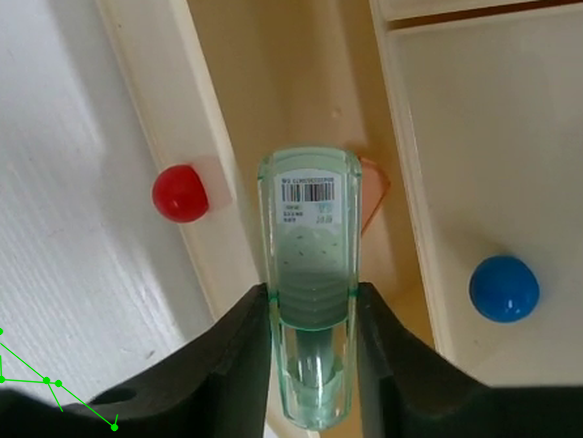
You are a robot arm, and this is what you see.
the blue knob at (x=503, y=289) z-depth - 0.14 metres
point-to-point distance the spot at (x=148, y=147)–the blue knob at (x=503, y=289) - 0.14 metres
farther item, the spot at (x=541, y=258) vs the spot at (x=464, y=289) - The spot at (x=464, y=289)
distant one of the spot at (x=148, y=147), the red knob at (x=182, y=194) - The spot at (x=148, y=147)
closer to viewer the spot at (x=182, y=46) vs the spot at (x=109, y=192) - The spot at (x=182, y=46)
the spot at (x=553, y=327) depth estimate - 0.14 metres
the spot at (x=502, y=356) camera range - 0.16 metres
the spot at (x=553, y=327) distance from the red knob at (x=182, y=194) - 0.12 metres
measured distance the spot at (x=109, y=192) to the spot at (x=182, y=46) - 0.09 metres
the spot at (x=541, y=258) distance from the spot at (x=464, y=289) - 0.04 metres
